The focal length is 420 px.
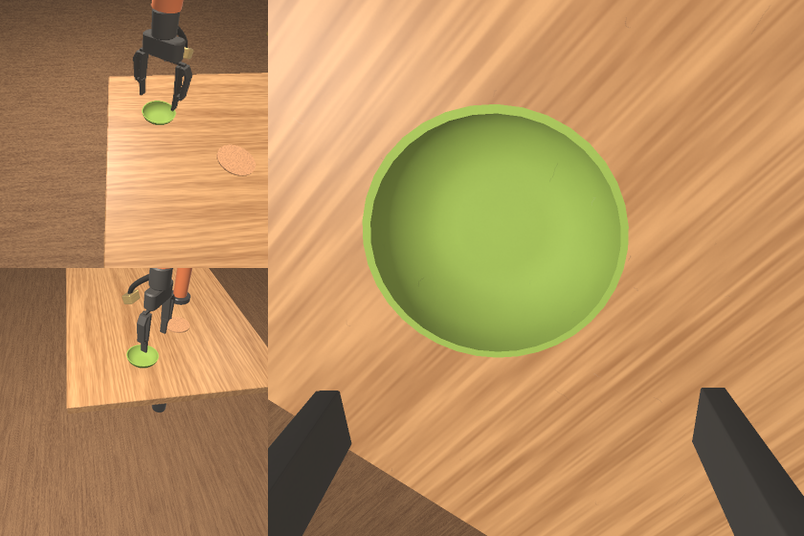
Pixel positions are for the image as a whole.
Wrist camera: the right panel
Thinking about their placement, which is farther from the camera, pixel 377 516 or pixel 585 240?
pixel 377 516

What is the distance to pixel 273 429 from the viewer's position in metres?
1.169

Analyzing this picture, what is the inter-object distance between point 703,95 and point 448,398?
0.189m

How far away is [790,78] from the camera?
0.559 ft

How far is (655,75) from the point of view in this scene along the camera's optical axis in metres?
0.168

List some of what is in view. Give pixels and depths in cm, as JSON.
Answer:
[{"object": "bowl", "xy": [495, 231], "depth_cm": 18.7}]

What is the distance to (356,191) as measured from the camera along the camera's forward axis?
0.598 feet

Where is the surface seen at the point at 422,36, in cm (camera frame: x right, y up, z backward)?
(-4.3, 8.9, -16.1)

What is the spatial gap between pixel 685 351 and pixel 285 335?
201 millimetres

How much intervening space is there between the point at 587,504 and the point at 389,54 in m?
0.261

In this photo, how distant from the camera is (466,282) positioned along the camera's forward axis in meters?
0.194

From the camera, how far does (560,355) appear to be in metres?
0.217

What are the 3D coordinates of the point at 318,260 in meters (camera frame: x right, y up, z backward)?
(-0.100, 0.004, -0.194)

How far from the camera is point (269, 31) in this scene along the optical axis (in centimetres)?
15.9

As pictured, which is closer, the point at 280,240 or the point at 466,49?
the point at 466,49

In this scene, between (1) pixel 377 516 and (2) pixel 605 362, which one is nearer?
(2) pixel 605 362

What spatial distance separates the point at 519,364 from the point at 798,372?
14.9cm

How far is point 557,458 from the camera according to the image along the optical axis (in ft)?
0.797
